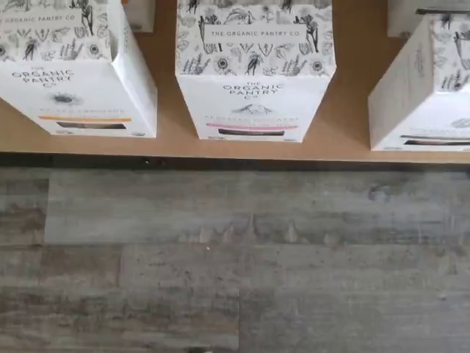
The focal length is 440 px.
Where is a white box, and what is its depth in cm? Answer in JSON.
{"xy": [257, 65], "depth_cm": 33.4}
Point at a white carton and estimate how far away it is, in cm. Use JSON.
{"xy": [420, 101], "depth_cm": 35.5}
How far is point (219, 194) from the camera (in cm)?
57.1
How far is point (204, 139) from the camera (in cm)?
51.2
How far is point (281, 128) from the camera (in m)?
0.455
